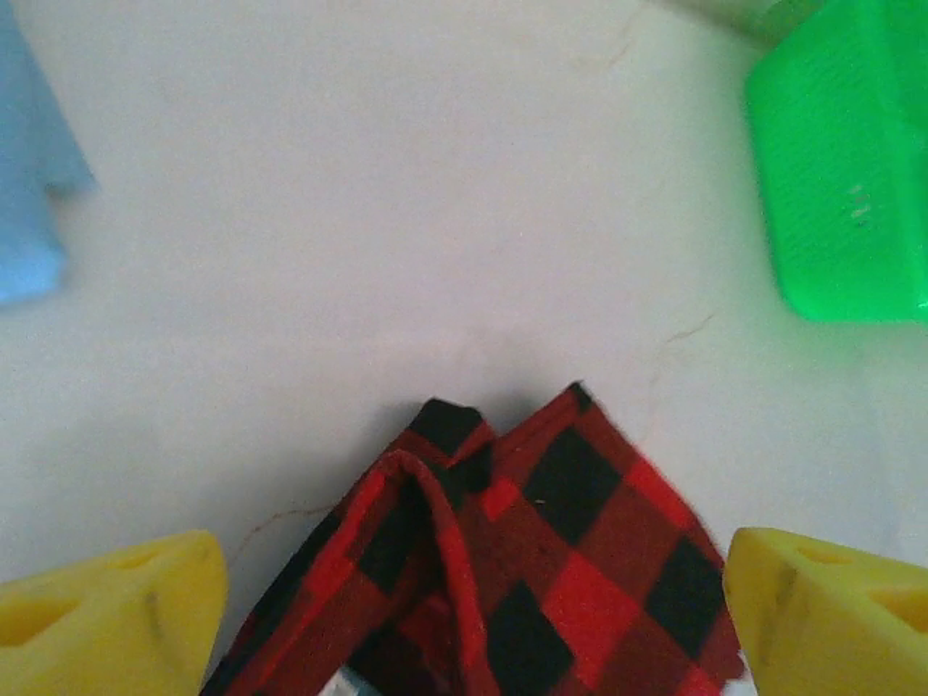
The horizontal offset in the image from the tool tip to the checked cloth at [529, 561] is two centimetres right.
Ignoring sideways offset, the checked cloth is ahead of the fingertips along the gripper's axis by nine centimetres.
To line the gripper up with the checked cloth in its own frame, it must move nine centimetres down.
